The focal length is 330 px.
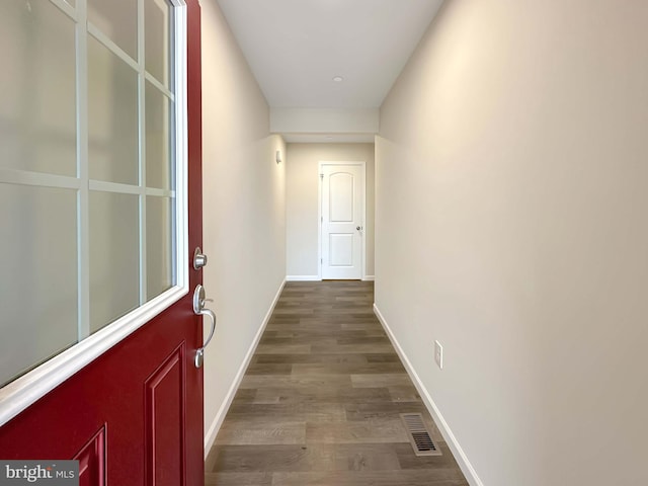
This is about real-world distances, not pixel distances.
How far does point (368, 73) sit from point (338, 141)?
245 centimetres

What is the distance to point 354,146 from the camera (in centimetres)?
543

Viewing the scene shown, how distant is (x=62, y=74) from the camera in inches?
24.1

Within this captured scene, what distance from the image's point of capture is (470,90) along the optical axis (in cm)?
146

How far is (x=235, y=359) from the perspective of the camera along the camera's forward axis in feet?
7.20

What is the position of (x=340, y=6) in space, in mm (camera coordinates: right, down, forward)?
(90, -1272, 1783)

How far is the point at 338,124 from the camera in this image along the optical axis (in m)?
3.57

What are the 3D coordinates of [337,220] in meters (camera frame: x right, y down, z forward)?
(0.23, -0.38, 5.58)

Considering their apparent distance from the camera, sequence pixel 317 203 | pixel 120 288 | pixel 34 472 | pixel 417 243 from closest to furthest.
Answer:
pixel 34 472, pixel 120 288, pixel 417 243, pixel 317 203

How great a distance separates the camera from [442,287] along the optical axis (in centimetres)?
178

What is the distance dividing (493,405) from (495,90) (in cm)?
119

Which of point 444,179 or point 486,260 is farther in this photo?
point 444,179

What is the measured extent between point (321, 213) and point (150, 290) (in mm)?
4716

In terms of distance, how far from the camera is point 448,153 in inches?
67.2

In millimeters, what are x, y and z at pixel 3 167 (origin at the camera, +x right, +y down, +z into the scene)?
(-485, -114, 501)

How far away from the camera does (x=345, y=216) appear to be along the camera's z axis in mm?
5566

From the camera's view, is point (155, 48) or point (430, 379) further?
point (430, 379)

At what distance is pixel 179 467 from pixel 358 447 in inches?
40.0

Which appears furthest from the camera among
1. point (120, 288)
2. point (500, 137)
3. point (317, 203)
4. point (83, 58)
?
point (317, 203)

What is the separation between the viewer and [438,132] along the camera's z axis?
1.83 meters

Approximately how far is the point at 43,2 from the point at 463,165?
1485 mm

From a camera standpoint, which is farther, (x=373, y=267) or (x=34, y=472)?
(x=373, y=267)

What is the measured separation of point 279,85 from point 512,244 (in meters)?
2.50
